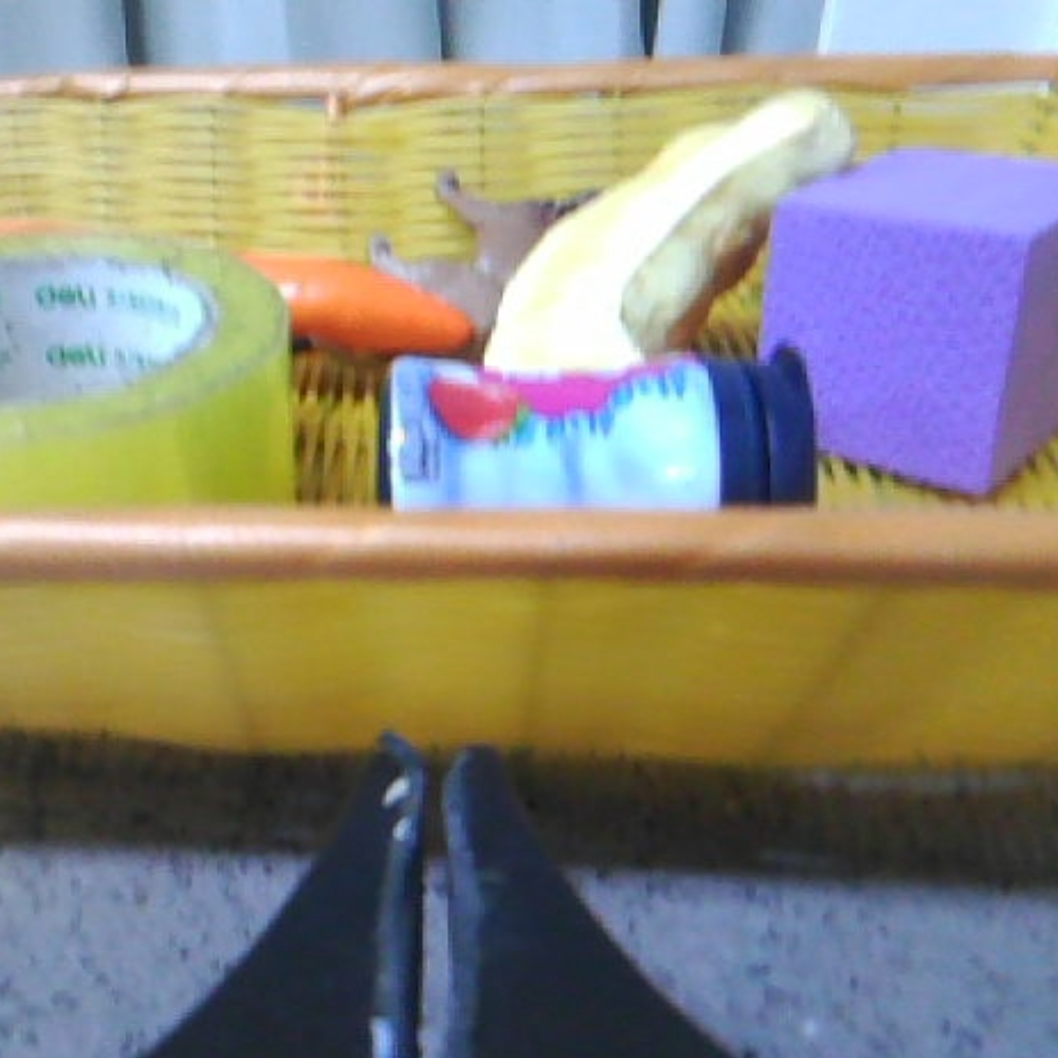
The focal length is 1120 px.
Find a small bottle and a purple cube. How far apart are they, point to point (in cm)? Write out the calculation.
Small bottle: at (595, 437), depth ~ 20.7 cm
Purple cube: at (938, 309), depth ~ 25.1 cm
Offset across the image ~ 8.9 cm
Depth offset = 25.1 - 20.7 = 4.4 cm
Straight-line distance = sqrt(offset across the image**2 + depth offset**2) = sqrt(8.9**2 + 4.4**2) = 9.9 cm
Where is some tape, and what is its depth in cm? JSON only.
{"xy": [3, 378], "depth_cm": 27.7}
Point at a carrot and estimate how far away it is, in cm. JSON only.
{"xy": [355, 305], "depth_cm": 30.9}
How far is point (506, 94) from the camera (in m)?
0.378
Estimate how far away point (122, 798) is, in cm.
19.7
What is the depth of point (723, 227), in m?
0.292
